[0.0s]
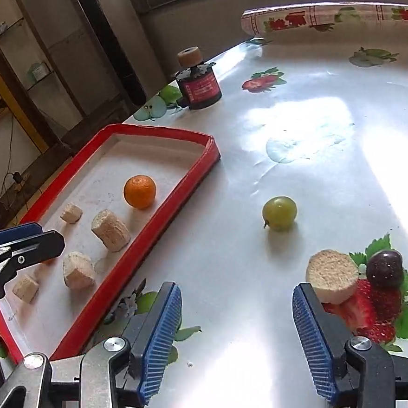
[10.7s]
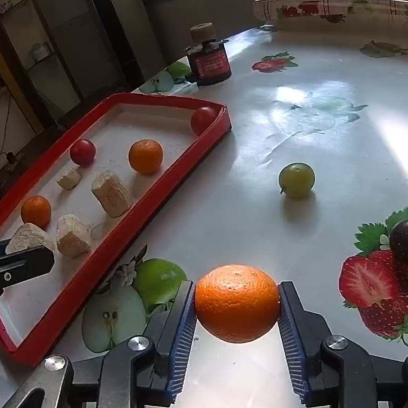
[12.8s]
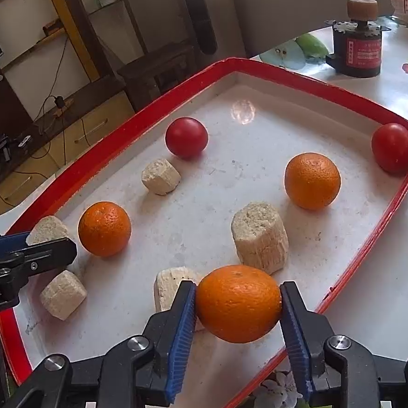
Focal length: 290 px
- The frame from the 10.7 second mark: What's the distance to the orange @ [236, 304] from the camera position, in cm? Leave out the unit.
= 10.3
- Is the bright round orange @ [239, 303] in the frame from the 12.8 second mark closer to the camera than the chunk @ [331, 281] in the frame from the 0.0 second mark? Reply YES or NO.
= YES
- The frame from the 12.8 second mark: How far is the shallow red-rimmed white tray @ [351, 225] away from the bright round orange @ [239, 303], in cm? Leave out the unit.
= 9.8
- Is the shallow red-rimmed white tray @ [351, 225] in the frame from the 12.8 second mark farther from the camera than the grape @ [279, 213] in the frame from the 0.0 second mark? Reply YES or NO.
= NO
